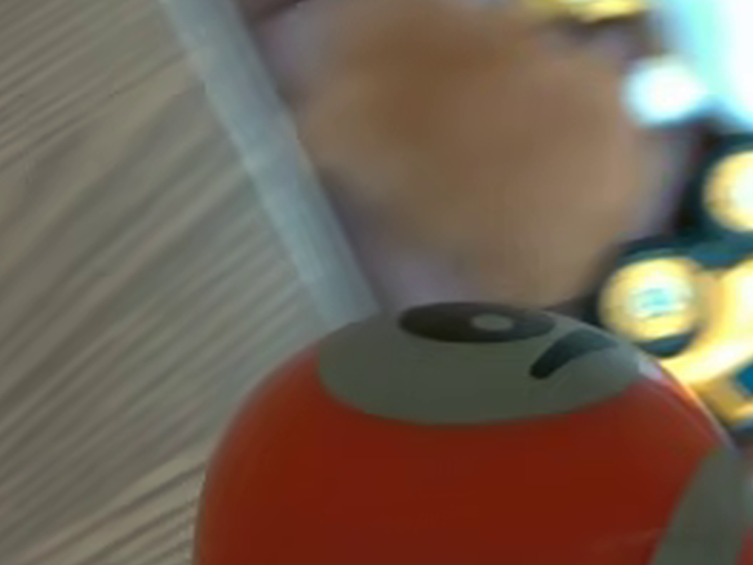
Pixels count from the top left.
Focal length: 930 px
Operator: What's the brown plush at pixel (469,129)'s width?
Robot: about 7 centimetres
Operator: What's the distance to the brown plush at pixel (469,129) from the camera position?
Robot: about 24 centimetres
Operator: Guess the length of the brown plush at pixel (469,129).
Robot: about 10 centimetres
